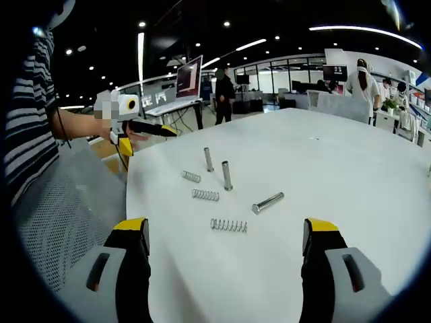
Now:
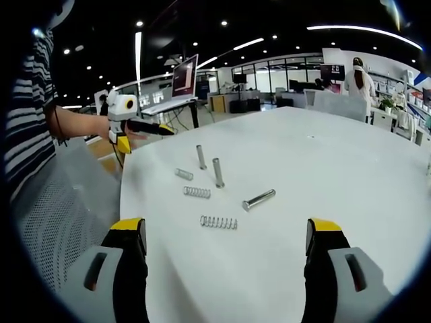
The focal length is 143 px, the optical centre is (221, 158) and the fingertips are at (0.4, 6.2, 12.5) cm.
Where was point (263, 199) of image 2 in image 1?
[272, 202]
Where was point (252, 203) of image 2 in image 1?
[261, 206]
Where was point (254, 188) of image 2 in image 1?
[263, 189]
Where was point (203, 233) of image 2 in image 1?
[209, 236]
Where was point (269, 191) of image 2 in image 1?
[278, 194]
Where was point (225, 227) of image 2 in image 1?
[235, 230]
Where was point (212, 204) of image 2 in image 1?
[221, 207]
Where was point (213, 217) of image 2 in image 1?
[223, 220]
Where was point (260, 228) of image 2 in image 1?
[269, 231]
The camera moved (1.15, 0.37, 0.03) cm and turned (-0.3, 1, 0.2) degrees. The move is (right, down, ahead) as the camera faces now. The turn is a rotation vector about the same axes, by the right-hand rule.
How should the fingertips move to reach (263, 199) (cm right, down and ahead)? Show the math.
In image 1: (272, 202)
Lens distortion: small
Corrected for the turn = (272, 202) rotated by (0.3, -1, -0.2) degrees = (269, 201)
Parallax in x = 269 - 263 = 6 px, too small to triangulate
Depth ~ 21.6 cm
Right of the camera ~ 6.8 cm
Down from the camera ~ 6.6 cm
From the fingertips = (right, down, depth) - fingertips = (6.8, 6.6, 21.6) - (0.4, 6.2, 12.5) = (6.4, 0.4, 9.1) cm
Is that point where the fingertips would close? no
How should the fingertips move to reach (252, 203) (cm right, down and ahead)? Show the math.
In image 1: (261, 206)
Lens distortion: small
Corrected for the turn = (261, 206) rotated by (0.3, -1, -0.2) degrees = (258, 205)
Parallax in x = 258 - 252 = 6 px, too small to triangulate
Depth ~ 20.6 cm
Right of the camera ~ 4.6 cm
Down from the camera ~ 6.8 cm
From the fingertips = (right, down, depth) - fingertips = (4.6, 6.8, 20.6) - (0.4, 6.2, 12.5) = (4.2, 0.6, 8.1) cm
Is that point where the fingertips would close? no
